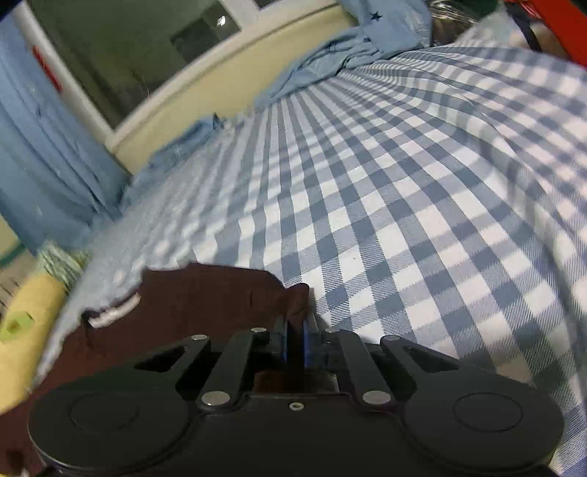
[request] Roughly how far is the point at (365, 111) from the point at (361, 319) in the actual scene? Give it in mm. No need to be exact.
[reply] around 318 mm
[request] Roughly how far is the point at (343, 197) from the point at (242, 283) in the actual scene? Give it in mm. No need to be exact.
[reply] around 110 mm
[request] Roughly how far is the point at (469, 47) from the point at (137, 206) in the actual scene? Give it in mm. No need to be exact.
[reply] around 1037 mm
[request] Which is further into the scene, the point at (469, 47) or the point at (463, 320)?
[reply] the point at (469, 47)
